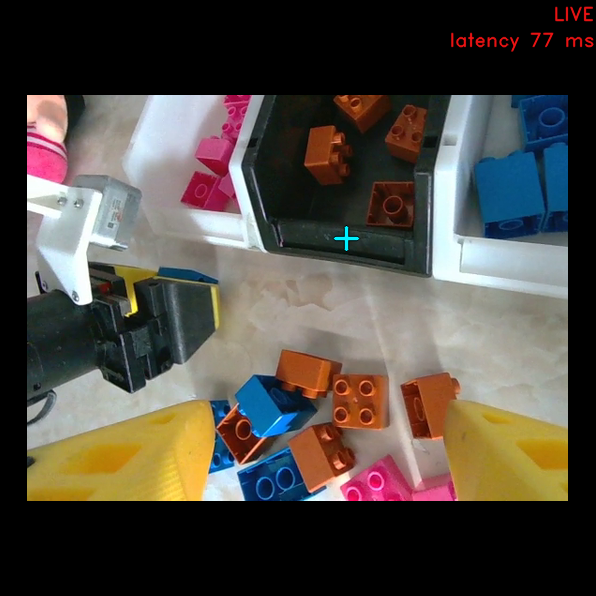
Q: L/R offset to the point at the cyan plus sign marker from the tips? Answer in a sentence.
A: The side-to-side move that centers the gripper on the point at the cyan plus sign marker is 1.2 centimeters right.
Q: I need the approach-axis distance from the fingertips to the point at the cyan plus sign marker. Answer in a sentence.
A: Projected onto the approach axis, the distance from the fingertips to the point at the cyan plus sign marker comes to 15.3 centimeters.
